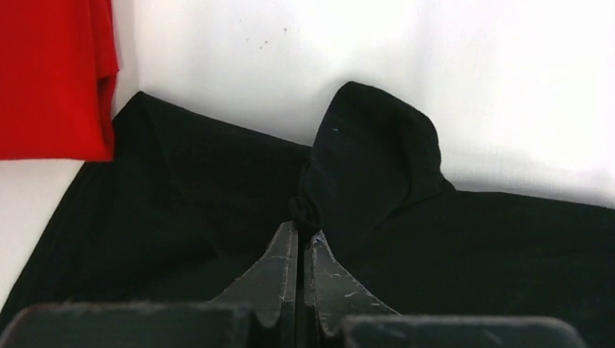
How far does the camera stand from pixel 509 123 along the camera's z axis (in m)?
0.277

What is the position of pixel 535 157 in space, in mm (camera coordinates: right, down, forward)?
(163, -12, 283)

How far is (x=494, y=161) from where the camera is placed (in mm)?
277

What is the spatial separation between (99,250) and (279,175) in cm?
11.6

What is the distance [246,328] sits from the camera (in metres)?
0.035

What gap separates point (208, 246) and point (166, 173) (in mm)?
51

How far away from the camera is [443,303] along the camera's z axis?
0.894 feet

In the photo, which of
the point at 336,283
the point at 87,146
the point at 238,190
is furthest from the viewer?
the point at 238,190

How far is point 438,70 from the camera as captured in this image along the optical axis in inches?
10.35

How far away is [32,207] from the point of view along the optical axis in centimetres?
22.8

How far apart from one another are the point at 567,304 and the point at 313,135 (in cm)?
22.6

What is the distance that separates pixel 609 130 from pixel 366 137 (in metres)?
0.194

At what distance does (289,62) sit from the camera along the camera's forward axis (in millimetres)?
245

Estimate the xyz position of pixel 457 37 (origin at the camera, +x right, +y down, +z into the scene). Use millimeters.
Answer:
(99, -90, 263)

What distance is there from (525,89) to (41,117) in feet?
0.985

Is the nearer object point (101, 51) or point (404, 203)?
point (101, 51)

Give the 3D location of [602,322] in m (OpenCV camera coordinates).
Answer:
(0.223, 0.112, 0.295)

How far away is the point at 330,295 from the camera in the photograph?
0.267ft

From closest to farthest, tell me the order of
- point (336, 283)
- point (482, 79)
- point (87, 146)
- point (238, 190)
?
point (336, 283) < point (87, 146) < point (238, 190) < point (482, 79)

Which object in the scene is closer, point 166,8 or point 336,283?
point 336,283

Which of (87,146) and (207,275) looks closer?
(87,146)

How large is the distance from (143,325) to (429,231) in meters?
0.256

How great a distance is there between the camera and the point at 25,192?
8.90 inches
